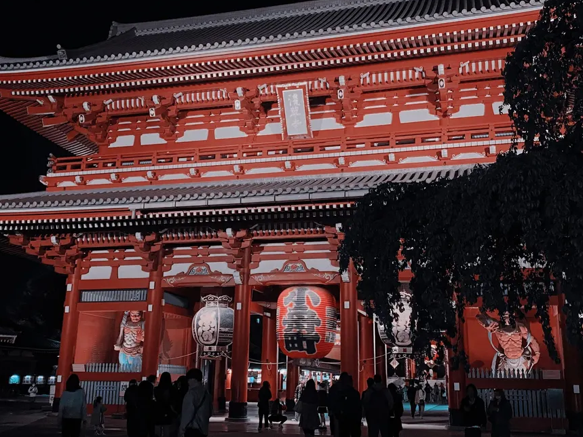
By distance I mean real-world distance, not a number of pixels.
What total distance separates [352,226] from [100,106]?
46.8 ft

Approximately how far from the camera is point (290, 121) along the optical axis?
1846 centimetres

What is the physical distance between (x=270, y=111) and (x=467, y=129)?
6308 millimetres

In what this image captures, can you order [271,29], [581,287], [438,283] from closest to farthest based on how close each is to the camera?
[581,287]
[438,283]
[271,29]

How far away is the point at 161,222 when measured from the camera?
1689cm

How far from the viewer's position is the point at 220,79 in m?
18.4

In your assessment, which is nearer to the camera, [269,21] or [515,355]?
[515,355]

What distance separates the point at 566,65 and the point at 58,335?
174 ft

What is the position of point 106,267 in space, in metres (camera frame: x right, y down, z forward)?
(-6.03, 1.59, 18.99)

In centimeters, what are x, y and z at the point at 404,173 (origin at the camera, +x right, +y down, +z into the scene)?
(317, -127, 1621)

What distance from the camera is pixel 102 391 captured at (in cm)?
1774

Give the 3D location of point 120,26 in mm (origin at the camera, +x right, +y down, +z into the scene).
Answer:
(-8468, -9536, 28527)

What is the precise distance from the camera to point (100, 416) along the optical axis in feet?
48.3

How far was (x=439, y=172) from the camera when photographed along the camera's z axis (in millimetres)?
15681

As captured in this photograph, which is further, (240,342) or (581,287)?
(240,342)

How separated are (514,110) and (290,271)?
414 inches

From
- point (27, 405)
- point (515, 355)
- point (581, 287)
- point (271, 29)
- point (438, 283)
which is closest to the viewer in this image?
point (581, 287)

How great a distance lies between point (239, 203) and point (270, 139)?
3919 millimetres

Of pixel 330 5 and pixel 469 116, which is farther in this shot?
pixel 330 5

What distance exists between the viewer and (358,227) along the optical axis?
7779mm

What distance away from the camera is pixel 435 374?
1466 inches

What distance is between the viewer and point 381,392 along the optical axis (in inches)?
430

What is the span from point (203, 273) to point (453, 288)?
38.1 ft
